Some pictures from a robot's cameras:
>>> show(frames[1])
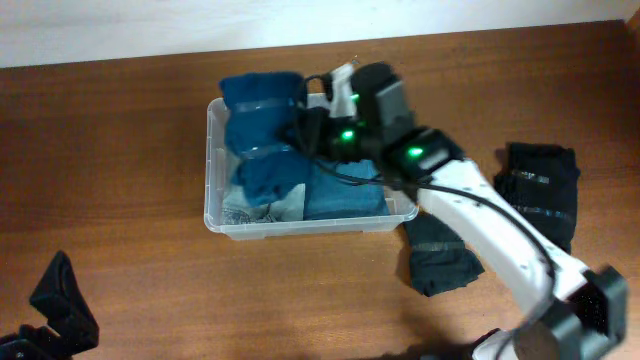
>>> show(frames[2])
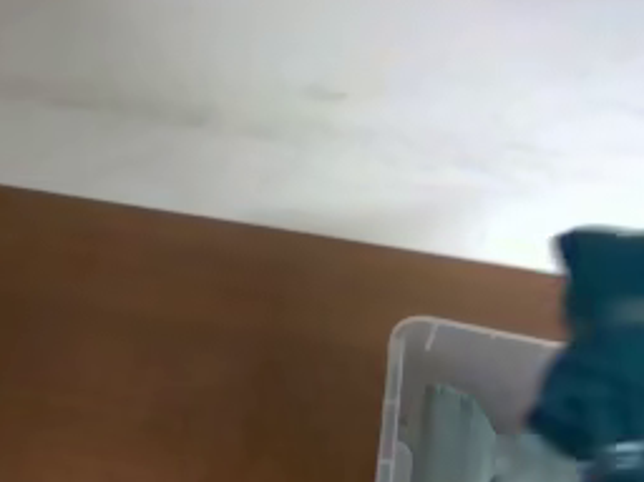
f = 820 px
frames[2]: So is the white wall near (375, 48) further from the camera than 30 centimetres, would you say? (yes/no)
yes

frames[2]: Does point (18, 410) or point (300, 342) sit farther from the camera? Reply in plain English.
Seen from the camera, of point (18, 410) and point (300, 342) the further one is point (300, 342).

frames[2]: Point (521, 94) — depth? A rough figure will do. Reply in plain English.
The camera sees point (521, 94) at a depth of 77 centimetres.

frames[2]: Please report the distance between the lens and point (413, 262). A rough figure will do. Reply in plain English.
Measured from the camera, point (413, 262) is 88 centimetres away.

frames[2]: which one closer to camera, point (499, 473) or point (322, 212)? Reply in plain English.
Of the two, point (499, 473) and point (322, 212), the one nearest the camera is point (499, 473).

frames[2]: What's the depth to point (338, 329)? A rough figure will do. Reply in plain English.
From where the picture was taken, point (338, 329) is about 79 centimetres away.

